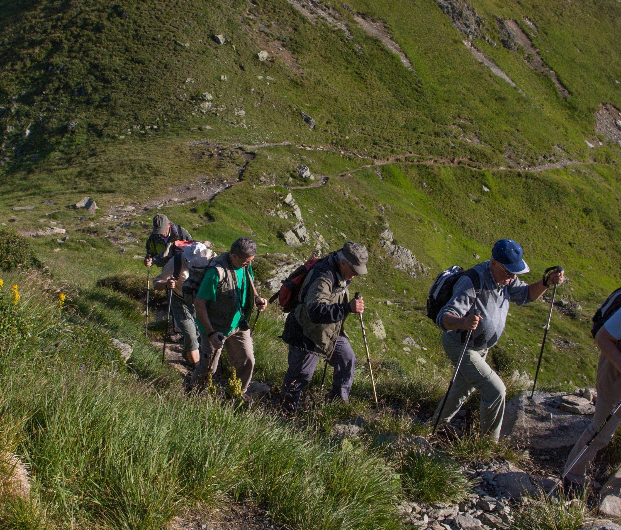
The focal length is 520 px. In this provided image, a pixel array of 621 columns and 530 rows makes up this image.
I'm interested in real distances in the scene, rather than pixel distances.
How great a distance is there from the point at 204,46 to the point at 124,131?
12.9m

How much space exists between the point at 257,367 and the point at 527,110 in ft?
200

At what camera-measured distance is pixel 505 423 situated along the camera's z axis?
6.33 metres

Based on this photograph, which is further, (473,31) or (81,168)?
(473,31)

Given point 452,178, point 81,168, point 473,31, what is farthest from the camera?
point 473,31

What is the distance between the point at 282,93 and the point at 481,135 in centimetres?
2146

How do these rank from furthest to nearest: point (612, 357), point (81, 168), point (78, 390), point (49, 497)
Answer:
point (81, 168)
point (612, 357)
point (78, 390)
point (49, 497)

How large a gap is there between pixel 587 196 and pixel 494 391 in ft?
172

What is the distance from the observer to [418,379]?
7653 mm

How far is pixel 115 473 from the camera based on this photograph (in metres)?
3.32

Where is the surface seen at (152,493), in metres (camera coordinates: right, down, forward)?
(-1.00, 1.45, 3.26)

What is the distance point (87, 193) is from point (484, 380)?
81.8 feet

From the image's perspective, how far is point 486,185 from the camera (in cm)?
4677

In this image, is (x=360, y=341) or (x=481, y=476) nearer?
(x=481, y=476)

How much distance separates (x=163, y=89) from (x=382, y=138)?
18.4 meters

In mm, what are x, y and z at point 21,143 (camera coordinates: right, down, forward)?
(-19327, -8103, 35455)

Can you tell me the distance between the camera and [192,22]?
46.2 metres

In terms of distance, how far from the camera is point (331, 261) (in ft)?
19.4

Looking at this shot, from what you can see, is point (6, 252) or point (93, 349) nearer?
point (93, 349)

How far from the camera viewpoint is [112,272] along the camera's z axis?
536 inches

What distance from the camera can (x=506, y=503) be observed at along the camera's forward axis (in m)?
4.81

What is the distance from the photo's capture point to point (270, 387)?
7636 millimetres

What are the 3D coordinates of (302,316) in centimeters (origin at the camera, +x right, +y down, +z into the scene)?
(-9, 59, 591)
